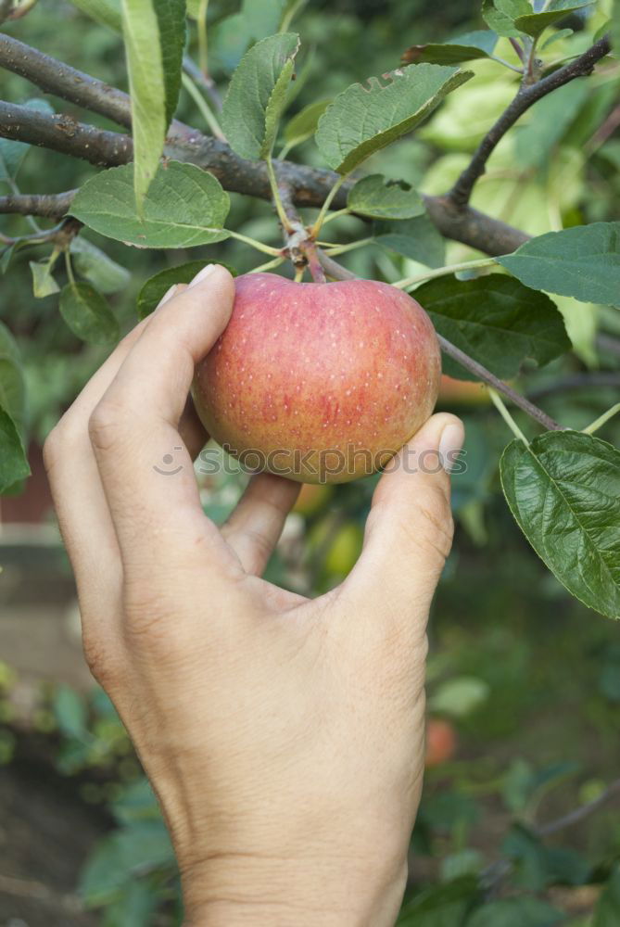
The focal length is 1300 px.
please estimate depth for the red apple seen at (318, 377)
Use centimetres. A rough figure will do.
Roughly 37 cm from the viewpoint.
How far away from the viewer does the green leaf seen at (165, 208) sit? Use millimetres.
Somewhere near 372 mm.
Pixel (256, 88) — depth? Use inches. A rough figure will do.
Approximately 15 in.
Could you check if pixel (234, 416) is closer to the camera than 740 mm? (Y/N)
Y
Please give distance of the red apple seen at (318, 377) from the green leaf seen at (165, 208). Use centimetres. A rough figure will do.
They're about 7 cm apart.
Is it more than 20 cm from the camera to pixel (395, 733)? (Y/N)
Y
